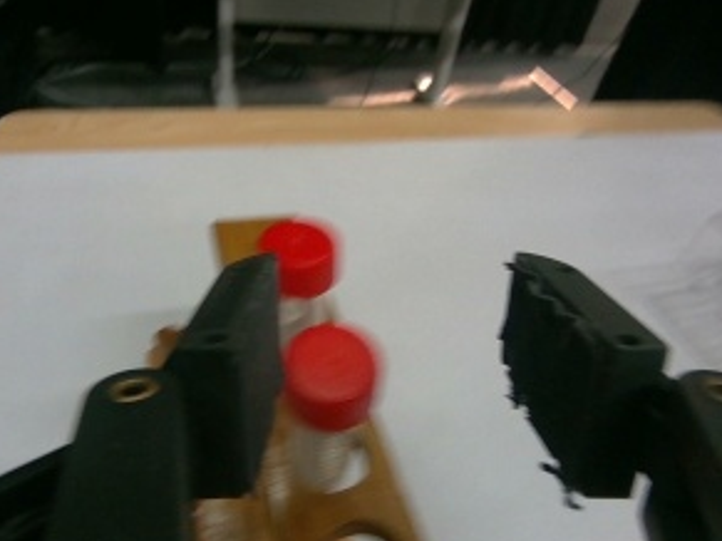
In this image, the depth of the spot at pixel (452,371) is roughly 284 mm.
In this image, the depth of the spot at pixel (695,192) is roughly 476 mm.
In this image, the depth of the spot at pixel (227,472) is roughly 76 mm.
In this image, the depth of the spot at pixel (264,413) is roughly 84 mm.
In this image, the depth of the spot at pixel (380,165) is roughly 422 mm.
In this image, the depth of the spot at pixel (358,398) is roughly 106 mm.
